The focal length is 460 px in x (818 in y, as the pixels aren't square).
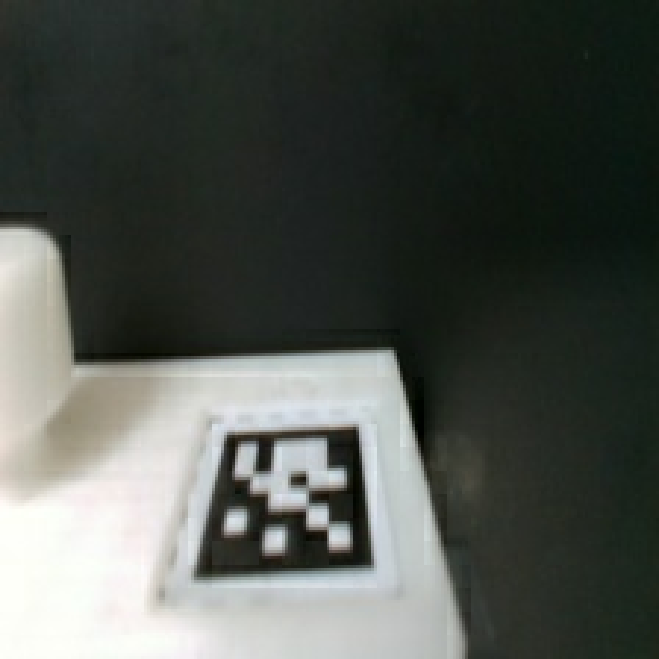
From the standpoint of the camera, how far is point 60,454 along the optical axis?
66 mm

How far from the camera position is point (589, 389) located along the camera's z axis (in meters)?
0.090

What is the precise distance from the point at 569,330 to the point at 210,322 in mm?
66

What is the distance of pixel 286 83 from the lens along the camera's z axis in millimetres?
77

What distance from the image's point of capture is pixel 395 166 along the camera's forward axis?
0.080m

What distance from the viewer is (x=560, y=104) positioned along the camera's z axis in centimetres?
7.9

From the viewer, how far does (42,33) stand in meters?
0.074

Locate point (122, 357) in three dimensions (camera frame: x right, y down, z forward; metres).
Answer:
(-0.039, 0.003, 0.085)

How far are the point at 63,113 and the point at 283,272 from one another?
39 millimetres

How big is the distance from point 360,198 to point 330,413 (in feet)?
0.074

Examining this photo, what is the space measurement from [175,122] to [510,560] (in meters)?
0.081

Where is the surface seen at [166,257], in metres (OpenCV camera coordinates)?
(-0.030, -0.007, 0.082)

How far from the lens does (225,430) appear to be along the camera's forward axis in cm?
6.9

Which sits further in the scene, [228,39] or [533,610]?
[533,610]

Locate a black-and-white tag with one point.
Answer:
(289, 501)

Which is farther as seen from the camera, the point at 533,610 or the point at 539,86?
the point at 533,610

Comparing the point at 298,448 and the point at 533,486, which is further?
the point at 533,486

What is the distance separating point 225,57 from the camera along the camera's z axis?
75mm
